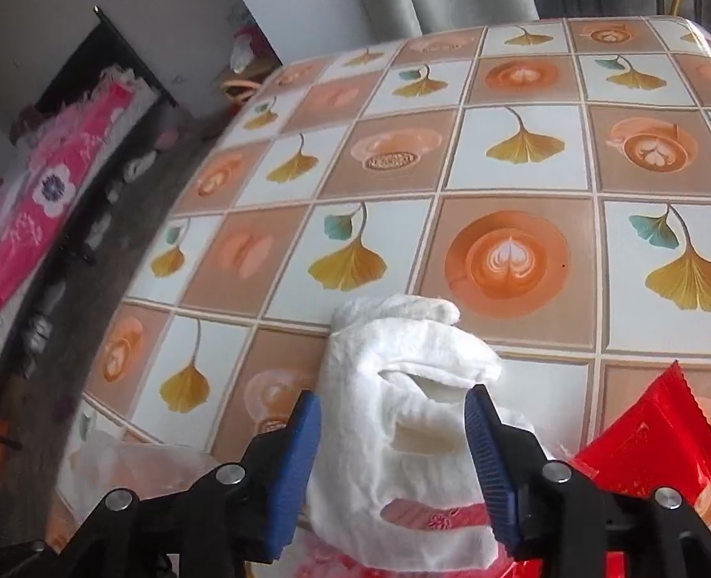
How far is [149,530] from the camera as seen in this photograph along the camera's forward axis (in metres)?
0.06

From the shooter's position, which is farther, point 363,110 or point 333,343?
point 363,110

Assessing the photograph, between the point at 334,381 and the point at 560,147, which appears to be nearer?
the point at 334,381

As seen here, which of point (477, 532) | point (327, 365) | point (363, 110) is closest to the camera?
point (477, 532)

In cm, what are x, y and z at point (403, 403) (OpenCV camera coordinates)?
(1.8, 4.4, 14.6)

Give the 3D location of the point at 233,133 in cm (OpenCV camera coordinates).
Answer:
(-15.1, -19.0, 43.6)

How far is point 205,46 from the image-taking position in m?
1.53

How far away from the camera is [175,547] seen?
0.06 m

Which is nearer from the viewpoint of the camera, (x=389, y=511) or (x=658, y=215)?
(x=389, y=511)

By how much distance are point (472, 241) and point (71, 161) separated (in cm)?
205.6

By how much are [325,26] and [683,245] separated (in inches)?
34.11

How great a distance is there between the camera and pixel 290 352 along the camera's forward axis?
221 mm

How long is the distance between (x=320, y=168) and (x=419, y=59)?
0.18 m

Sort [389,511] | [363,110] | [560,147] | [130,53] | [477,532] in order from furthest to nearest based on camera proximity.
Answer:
[130,53] → [363,110] → [560,147] → [389,511] → [477,532]

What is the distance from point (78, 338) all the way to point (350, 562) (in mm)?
1766

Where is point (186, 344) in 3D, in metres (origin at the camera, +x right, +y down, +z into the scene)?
(-0.125, 0.039, 0.267)

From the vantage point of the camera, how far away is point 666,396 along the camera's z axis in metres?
0.10

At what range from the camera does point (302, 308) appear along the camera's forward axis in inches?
9.26

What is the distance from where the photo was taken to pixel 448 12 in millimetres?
624

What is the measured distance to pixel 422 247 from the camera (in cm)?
22.2

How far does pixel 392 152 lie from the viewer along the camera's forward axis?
0.28 meters

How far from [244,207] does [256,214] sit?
0.02 meters

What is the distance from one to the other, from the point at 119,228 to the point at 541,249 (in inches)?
80.59
